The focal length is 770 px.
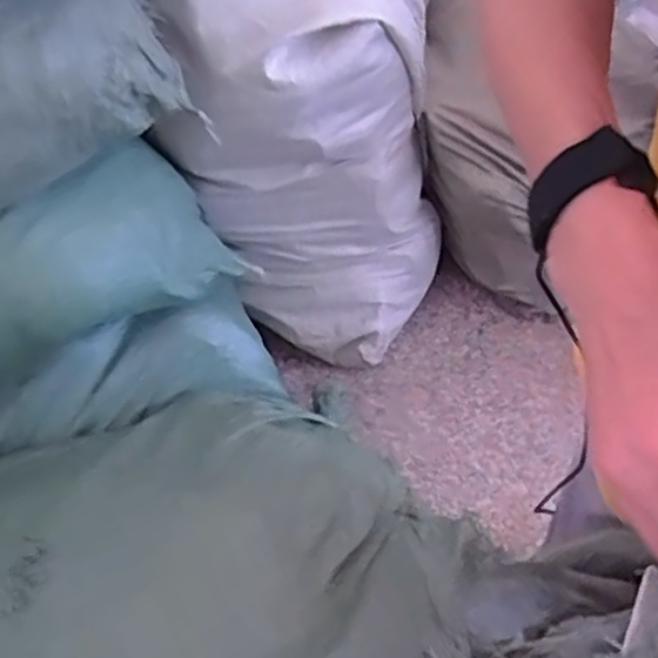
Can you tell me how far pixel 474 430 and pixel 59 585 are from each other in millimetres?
746

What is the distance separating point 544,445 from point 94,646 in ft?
2.64

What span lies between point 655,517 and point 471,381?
3.650ft

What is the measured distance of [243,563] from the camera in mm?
841

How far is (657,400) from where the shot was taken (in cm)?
27.2

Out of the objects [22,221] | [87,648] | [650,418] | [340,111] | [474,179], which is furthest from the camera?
[474,179]

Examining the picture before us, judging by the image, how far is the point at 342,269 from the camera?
1.30 meters

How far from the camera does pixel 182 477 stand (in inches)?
36.57

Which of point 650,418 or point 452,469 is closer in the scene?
point 650,418

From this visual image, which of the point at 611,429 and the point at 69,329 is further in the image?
the point at 69,329

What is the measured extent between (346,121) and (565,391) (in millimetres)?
655

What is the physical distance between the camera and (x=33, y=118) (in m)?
0.80

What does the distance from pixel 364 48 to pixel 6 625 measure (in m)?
0.76

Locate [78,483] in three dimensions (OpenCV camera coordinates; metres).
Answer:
(-0.292, 0.179, 0.921)

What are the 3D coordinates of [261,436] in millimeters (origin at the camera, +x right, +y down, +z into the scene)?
(-87, 140, 1015)

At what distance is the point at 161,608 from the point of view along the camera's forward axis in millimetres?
785

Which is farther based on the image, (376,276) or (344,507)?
(376,276)

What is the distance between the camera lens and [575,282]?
12.37 inches

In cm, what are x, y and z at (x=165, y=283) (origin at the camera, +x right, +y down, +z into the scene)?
(-22.3, -6.3, 105.3)

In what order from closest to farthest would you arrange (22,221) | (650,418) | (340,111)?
(650,418) → (22,221) → (340,111)

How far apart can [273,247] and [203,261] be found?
0.23m

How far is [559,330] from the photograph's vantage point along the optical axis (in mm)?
1471

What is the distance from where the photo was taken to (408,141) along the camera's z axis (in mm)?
1257
